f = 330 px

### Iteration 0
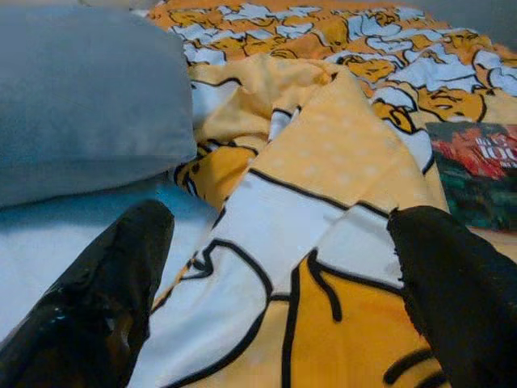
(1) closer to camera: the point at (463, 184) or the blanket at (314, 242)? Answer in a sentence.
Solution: The point at (463, 184) and the blanket at (314, 242) differ in depth, and the closer of them is the blanket at (314, 242).
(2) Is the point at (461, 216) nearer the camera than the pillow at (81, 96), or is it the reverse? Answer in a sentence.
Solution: Of the point at (461, 216) and the pillow at (81, 96), the one in front from the camera's view is the pillow at (81, 96).
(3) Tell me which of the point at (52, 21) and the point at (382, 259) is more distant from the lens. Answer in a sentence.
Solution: Checking the point at (52, 21) against the point at (382, 259), the farther from the camera turns out to be the point at (52, 21).
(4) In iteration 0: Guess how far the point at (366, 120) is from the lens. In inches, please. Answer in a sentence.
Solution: In camera coordinates, the point at (366, 120) has a depth of 11.6 in.
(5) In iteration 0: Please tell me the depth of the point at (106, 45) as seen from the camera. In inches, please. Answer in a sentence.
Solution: The z-distance from the camera to the point at (106, 45) is 10.7 in.

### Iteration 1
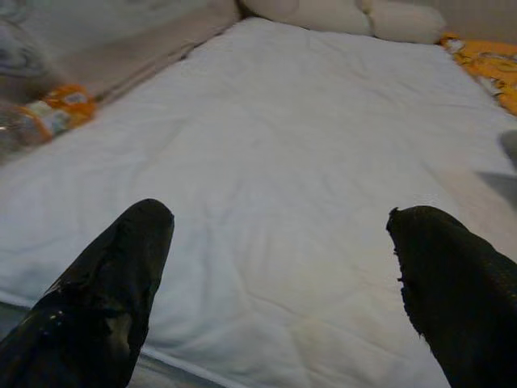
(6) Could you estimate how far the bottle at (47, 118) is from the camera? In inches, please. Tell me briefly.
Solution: The bottle at (47, 118) is at a depth of 16.6 in.
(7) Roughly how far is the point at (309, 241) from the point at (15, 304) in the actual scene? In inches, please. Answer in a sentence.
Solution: The segment joining the point at (309, 241) and the point at (15, 304) has a length of 11.4 in.

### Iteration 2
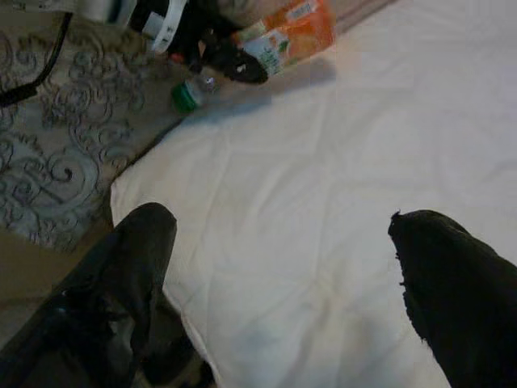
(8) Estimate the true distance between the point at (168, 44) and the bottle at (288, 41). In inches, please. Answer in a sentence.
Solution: From the point at (168, 44) to the bottle at (288, 41) it is 4.6 in.
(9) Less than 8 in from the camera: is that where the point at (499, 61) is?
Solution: No
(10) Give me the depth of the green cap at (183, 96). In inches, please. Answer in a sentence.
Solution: The estimated depth of the green cap at (183, 96) from the camera is 14.8 in.
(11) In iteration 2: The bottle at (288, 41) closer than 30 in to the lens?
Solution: Yes
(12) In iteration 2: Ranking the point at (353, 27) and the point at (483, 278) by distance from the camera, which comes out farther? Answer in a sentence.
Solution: When the point at (353, 27) and the point at (483, 278) are compared by camera distance, the farther is the point at (353, 27).
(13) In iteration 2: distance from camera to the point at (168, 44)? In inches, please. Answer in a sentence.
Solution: In camera coordinates, the point at (168, 44) has a depth of 11.1 in.
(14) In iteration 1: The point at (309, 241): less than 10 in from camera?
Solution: No
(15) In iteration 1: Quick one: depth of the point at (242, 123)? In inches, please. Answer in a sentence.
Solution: As far as I can tell, the point at (242, 123) is 20.6 in from the camera.
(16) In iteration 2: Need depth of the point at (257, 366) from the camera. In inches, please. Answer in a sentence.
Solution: As far as I can tell, the point at (257, 366) is 9.5 in from the camera.
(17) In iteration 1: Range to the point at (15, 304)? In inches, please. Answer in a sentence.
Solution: The distance from the camera to the point at (15, 304) is 12.2 in.
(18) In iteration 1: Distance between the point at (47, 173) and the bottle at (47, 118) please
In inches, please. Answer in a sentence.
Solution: The segment joining the point at (47, 173) and the bottle at (47, 118) has a length of 3.4 in.
